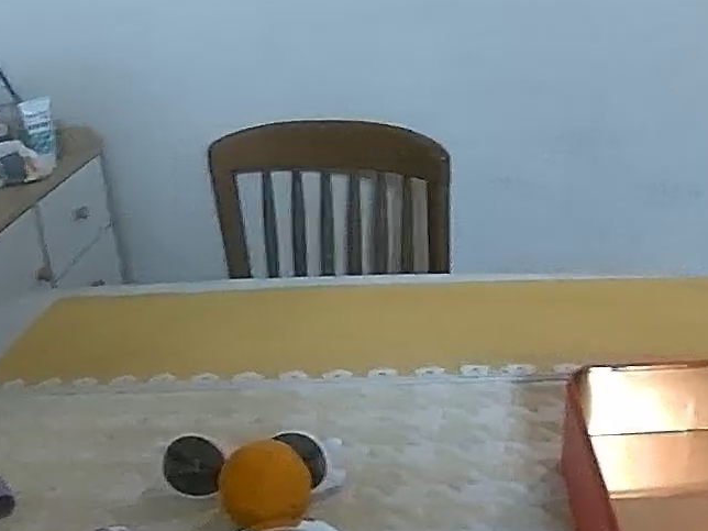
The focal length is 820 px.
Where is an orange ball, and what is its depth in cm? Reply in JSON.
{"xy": [266, 483], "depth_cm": 45.3}
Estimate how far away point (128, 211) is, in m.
1.463
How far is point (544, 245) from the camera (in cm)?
143.3
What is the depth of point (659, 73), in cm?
125.4
